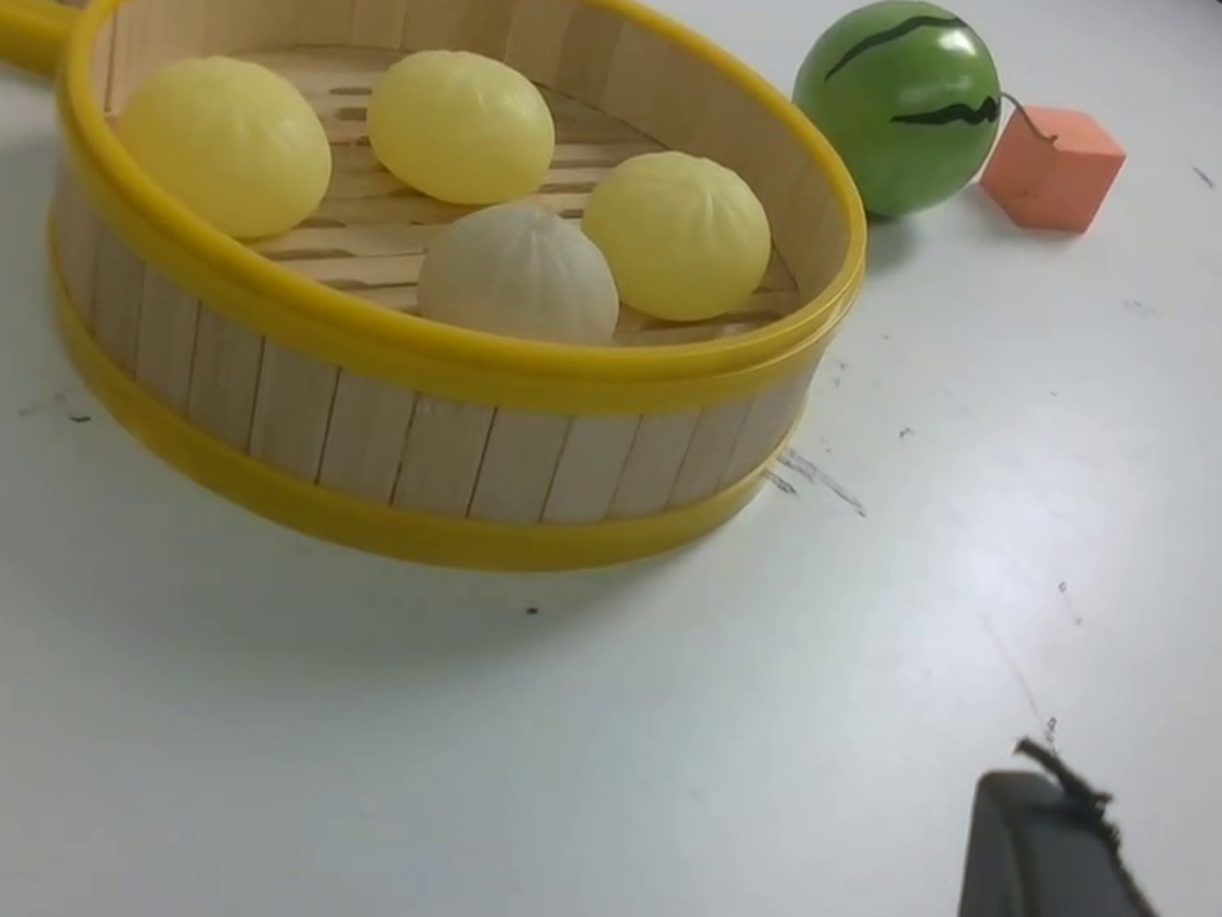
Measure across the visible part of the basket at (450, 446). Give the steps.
True size: about 18.8 cm
Edge pixels: (64, 153), (821, 355)
Apparent size = sqrt((821 - 64)^2 + (355 - 153)^2) = 783 px
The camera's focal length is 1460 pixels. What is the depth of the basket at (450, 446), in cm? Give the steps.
Distance = focal length * true size / apparent size = 1460 * 18.8 / 783 = 35.1 cm
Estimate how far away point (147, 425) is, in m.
0.356
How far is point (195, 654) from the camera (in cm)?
31.7
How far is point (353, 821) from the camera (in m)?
0.296
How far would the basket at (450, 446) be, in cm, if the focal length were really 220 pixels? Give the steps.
Distance = focal length * true size / apparent size = 220 * 18.8 / 783 = 5.3 cm
